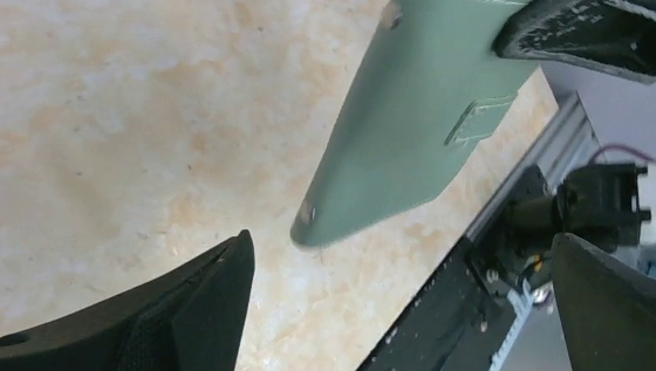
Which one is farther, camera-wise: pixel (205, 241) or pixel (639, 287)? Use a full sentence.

In terms of distance to the camera, between pixel (205, 241) and pixel (639, 287) the larger belongs to pixel (205, 241).

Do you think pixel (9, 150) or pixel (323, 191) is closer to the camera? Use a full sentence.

Looking at pixel (9, 150) and pixel (323, 191), what sits nearer the lens is pixel (323, 191).

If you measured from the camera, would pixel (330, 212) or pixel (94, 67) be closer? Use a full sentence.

Of pixel (330, 212) and pixel (94, 67), the one in front from the camera's view is pixel (330, 212).

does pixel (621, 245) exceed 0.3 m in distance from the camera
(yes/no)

Yes.

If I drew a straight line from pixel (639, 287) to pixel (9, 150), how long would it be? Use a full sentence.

The segment joining pixel (639, 287) and pixel (9, 150) has a length of 0.305 m.

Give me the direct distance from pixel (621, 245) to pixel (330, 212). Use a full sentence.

Measured point to point, pixel (621, 245) and pixel (330, 212) are 0.390 m apart.

